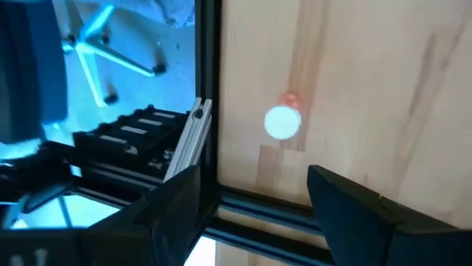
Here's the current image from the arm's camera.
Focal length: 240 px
sideways and up-down fingertip shift to the white-capped reddish bottle: right 2.4 centimeters; up 0.1 centimeters
forward distance from the gripper tips along the gripper's pointing direction to the white-capped reddish bottle: 7.2 centimeters
